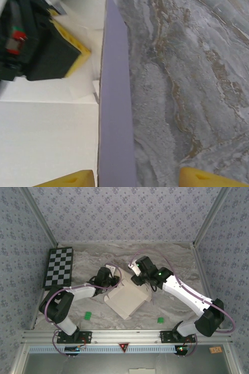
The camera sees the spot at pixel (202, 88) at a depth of 33.0 cm.
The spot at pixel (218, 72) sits 34.2 cm from the camera.
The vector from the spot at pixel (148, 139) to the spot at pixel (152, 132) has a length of 1.2 cm.
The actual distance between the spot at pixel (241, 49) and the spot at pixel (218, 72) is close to 7.3 cm.
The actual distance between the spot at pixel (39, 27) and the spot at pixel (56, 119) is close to 15.7 cm.
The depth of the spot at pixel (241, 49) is 36.1 cm.
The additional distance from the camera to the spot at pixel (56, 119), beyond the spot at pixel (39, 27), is 12.5 cm.
